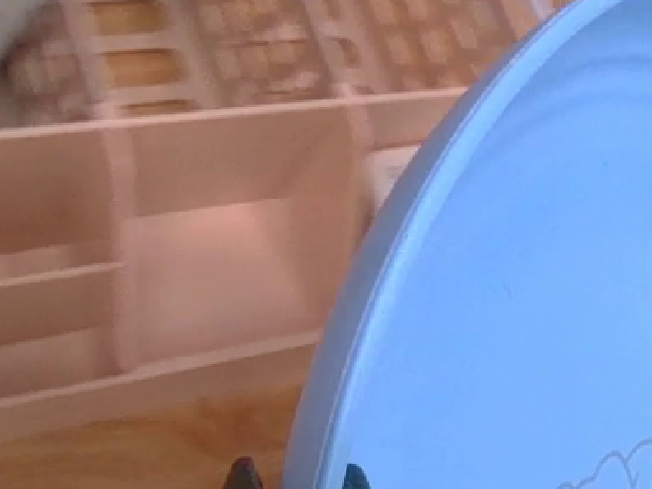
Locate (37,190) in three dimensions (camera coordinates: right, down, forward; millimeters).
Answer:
(-87, -16, 323)

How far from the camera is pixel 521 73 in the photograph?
13.8 centimetres

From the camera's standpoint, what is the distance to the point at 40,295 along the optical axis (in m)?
0.32

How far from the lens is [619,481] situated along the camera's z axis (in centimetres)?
18.7

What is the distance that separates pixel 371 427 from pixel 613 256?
0.06 metres

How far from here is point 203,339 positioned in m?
0.36

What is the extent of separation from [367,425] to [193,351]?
21.9 centimetres

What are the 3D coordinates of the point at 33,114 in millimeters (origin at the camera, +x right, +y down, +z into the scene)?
(-96, -42, 356)

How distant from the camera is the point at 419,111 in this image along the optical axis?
0.37m

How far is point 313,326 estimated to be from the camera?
0.38 metres

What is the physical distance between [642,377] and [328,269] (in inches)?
7.56

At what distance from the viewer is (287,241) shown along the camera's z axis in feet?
1.27

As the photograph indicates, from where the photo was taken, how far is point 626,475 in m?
0.19

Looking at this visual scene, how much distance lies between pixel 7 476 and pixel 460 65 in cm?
22.7

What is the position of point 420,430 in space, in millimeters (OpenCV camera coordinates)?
(14, 27, 153)

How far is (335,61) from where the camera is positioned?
467mm
